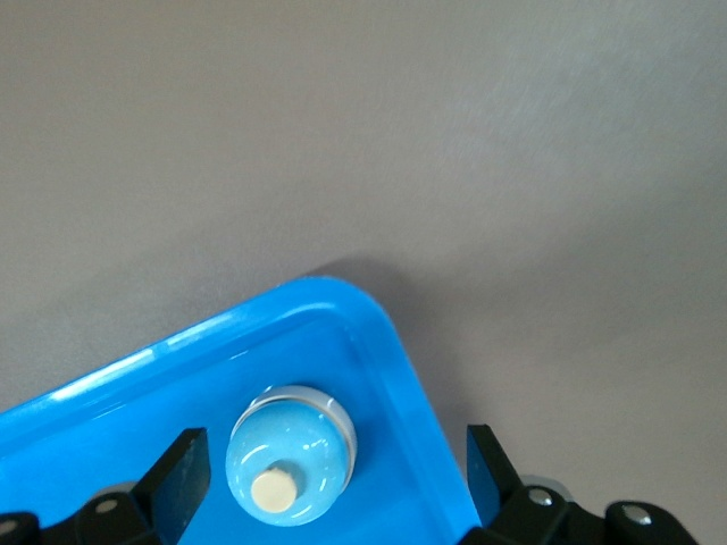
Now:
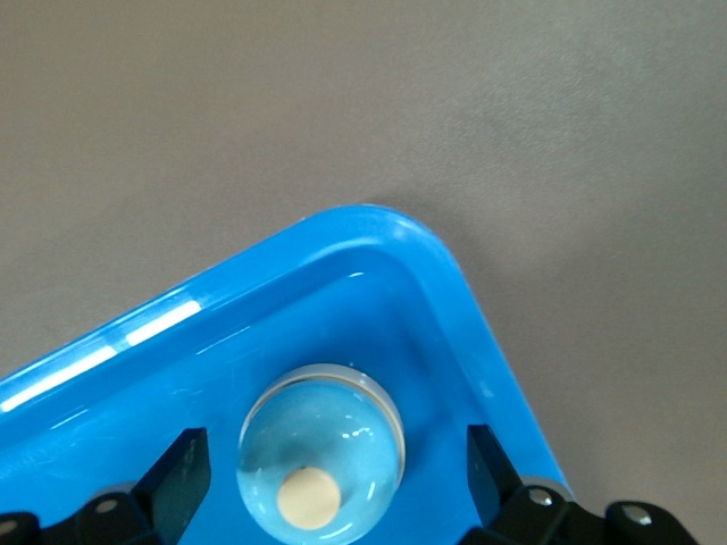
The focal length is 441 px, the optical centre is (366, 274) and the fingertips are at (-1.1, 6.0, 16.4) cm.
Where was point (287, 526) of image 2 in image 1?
[260, 510]
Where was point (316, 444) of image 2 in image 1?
[283, 451]
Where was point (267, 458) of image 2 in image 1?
[247, 459]
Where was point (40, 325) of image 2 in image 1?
[83, 341]
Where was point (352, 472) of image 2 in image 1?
[309, 472]
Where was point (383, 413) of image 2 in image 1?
[338, 428]
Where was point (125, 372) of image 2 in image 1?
[152, 381]
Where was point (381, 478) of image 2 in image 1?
[331, 476]
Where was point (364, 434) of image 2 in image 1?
[320, 444]
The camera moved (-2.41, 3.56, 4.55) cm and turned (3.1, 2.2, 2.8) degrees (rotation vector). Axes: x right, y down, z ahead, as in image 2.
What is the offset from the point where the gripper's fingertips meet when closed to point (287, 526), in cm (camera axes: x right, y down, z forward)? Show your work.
In image 1: (260, 510)
Lens distortion: small
Without the rotation = (260, 510) rotated by (-3.1, -2.2, -2.8) degrees = (251, 550)
Disparity in x = 251 - 287 = -36 px
Pixels from centre = 251 - 366 = -115 px
Depth = (focal length × move right - pixels from centre × move ahead) / disparity = (441 × (-2.41) - (-115) × 4.55) / (-36) = (-1062.81 - (-523.25)) / (-36) = -539.56 / (-36) = 15.0 cm
Right of the camera = (x - centre x) × depth / focal length = (287 - 366) × 15.0 / 441 = -2.7 cm
Down from the camera = (y - centre y) × depth / focal length = (526 - 274) × 15.0 / 441 = 8.6 cm
Offset = (right, down, depth) - fingertips = (-2.7, 8.6, 15.0) - (-1.1, 6.0, 16.4) = (-1.6, 2.6, -1.4) cm
Between the fingers? no
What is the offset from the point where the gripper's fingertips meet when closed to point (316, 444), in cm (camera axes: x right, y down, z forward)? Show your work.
In image 1: (283, 451)
Lens distortion: small
Without the rotation = (283, 451) rotated by (-3.1, -2.2, -2.8) degrees = (273, 485)
Disparity in x = 273 - 316 = -43 px
Pixels from centre = 273 - 366 = -93 px
Depth = (focal length × move right - pixels from centre × move ahead) / disparity = (441 × (-2.41) - (-93) × 4.55) / (-43) = (-1062.81 - (-423.15)) / (-43) = -639.66 / (-43) = 14.9 cm
Right of the camera = (x - centre x) × depth / focal length = (316 - 366) × 14.9 / 441 = -1.7 cm
Down from the camera = (y - centre y) × depth / focal length = (444 - 274) × 14.9 / 441 = 5.7 cm
Offset = (right, down, depth) - fingertips = (-1.7, 5.7, 14.9) - (-1.1, 6.0, 16.4) = (-0.6, -0.3, -1.5) cm
Between the fingers? yes
